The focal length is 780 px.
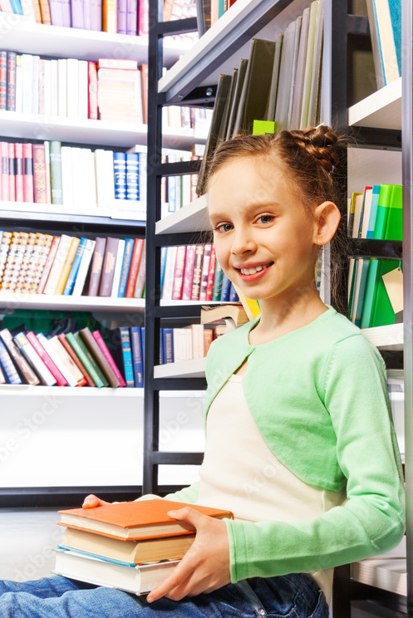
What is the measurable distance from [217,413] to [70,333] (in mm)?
1925

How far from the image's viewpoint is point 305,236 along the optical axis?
3.42 feet

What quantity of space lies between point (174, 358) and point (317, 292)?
1.81 metres

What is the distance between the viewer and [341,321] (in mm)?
1012

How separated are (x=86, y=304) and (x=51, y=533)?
0.94m

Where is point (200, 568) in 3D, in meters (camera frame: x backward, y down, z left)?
(-0.82, 0.27, 0.01)

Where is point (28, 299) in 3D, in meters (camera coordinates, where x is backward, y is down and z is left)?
(-2.80, -0.03, 0.64)

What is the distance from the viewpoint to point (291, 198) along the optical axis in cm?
103

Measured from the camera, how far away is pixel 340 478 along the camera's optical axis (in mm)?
953

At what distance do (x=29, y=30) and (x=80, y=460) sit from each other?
1676mm

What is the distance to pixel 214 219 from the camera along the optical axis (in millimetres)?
1079

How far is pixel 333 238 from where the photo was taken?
112 cm

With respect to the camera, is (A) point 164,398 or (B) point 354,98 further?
(A) point 164,398

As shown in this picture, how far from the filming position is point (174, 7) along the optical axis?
10.5 feet

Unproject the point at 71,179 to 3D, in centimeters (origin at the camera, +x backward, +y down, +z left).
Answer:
(-300, -50, 52)

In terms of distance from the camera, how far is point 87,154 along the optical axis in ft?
9.95

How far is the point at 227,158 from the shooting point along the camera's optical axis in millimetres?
1104

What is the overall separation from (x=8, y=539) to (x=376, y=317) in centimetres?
135

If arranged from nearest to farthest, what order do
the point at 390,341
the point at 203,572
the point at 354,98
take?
1. the point at 203,572
2. the point at 390,341
3. the point at 354,98

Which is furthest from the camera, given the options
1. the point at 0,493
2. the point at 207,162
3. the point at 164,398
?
the point at 164,398

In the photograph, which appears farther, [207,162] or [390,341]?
[207,162]

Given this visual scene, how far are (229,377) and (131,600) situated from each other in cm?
35

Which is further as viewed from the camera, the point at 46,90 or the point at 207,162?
the point at 46,90
